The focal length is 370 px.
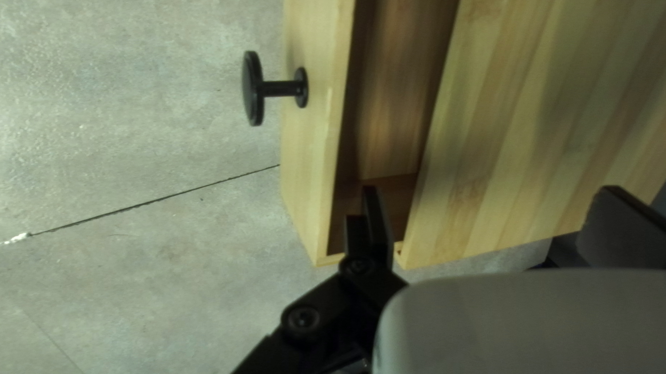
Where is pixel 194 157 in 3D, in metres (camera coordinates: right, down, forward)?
(-0.108, -0.024, 0.290)

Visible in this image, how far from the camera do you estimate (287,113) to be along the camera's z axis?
19.1 cm

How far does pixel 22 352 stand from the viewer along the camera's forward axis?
32.6cm

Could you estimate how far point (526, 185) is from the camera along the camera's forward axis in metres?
0.188

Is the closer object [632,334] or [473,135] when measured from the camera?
[632,334]

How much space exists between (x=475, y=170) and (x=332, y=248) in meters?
0.076

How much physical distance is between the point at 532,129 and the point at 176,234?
0.281 metres

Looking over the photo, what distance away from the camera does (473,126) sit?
0.155m

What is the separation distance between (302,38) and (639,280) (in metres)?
0.138

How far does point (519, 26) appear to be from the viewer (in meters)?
0.137

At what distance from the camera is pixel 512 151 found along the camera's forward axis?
6.74 inches

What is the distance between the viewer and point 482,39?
0.442ft

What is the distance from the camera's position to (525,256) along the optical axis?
559mm

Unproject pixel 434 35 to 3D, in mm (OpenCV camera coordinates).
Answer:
(56, -85, 206)

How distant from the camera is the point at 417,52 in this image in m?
0.210

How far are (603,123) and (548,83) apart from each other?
2.08 inches

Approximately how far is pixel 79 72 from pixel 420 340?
0.261 m

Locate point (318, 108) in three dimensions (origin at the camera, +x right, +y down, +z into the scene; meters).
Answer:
(-0.006, -0.031, 0.145)

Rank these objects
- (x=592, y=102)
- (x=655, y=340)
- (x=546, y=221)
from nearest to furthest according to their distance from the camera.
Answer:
(x=655, y=340), (x=592, y=102), (x=546, y=221)

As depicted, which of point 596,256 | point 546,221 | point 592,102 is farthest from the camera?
point 546,221

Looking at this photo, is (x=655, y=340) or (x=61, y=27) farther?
(x=61, y=27)

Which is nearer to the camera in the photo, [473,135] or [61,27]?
[473,135]

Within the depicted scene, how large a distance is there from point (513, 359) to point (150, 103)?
10.43 inches
